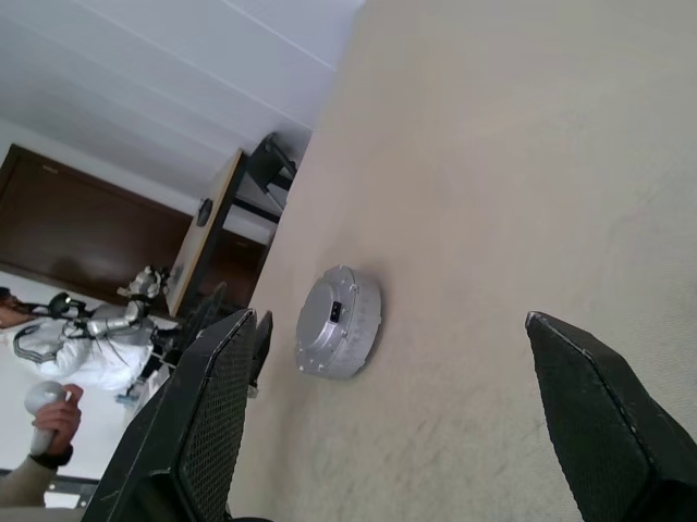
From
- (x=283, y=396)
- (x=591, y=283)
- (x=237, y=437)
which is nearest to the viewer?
(x=237, y=437)

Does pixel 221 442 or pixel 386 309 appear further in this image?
pixel 386 309

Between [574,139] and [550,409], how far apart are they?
0.561ft

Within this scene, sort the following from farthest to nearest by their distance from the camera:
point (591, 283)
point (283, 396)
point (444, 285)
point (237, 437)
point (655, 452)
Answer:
point (283, 396), point (444, 285), point (591, 283), point (237, 437), point (655, 452)

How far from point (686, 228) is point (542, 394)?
0.11 m

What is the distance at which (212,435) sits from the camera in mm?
73

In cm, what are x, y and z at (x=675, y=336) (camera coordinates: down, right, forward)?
(2.8, 11.4, 14.5)

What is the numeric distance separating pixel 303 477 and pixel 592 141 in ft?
0.95

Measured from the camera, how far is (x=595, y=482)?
7.3cm

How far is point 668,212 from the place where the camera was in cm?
16.3

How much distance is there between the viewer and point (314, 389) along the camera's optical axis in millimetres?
351

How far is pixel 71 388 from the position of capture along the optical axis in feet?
2.56

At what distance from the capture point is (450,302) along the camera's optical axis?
0.824 feet

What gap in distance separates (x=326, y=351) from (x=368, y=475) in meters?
0.09

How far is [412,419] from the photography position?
0.24 meters

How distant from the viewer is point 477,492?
187mm

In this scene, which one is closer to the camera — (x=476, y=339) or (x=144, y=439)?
(x=144, y=439)

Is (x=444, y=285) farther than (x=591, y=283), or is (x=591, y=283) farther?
(x=444, y=285)

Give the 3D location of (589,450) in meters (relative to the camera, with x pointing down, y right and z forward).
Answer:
(0.035, 0.044, 0.076)

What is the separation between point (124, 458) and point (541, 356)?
0.276ft

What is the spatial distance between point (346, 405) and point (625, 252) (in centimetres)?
20.3

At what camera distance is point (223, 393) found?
79mm

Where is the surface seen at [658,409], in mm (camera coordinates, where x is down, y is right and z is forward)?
(25, 52, 69)
